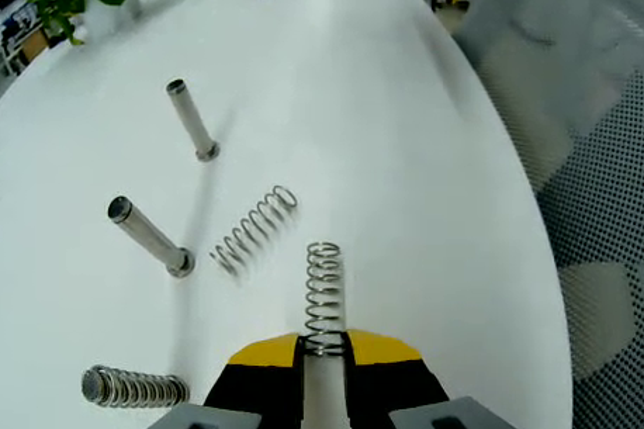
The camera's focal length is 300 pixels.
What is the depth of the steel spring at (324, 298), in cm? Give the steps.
Physical size ≈ 1.7 cm
Edges: (305, 298), (342, 298)
Size in pixels = 342 - 305 = 37 px
Distance = focal length × physical size / size in pixels = 300 × 1.7 / 37 = 13.8 cm
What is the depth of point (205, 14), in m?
0.373
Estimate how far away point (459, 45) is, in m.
0.274
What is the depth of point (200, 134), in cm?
17.9
